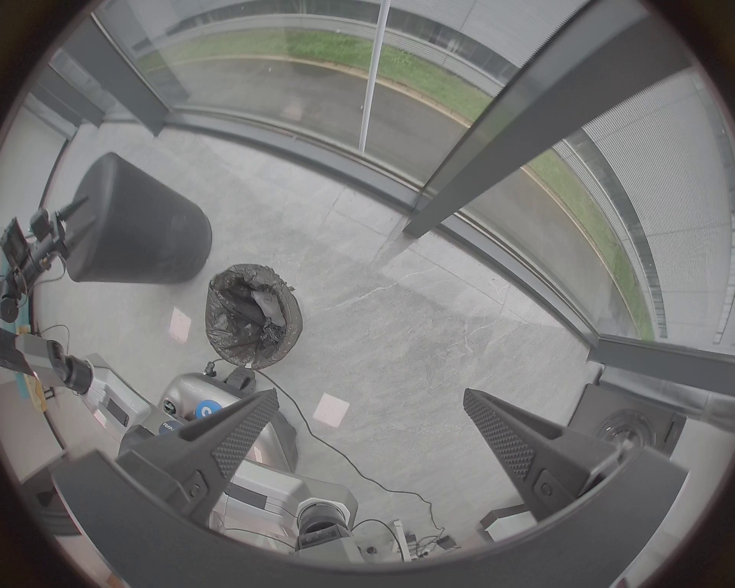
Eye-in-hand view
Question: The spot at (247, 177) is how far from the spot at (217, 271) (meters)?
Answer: Straight line: 0.385 m.

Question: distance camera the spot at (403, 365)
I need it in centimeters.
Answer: Approximately 70.8 cm.

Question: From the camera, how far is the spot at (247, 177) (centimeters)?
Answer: It's roughly 63.9 cm from the lens.

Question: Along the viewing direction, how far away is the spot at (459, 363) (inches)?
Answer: Close to 28.9 in.

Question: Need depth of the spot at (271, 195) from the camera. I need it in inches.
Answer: The spot at (271, 195) sits about 25.7 in away.

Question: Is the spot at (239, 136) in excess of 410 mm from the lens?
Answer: Yes

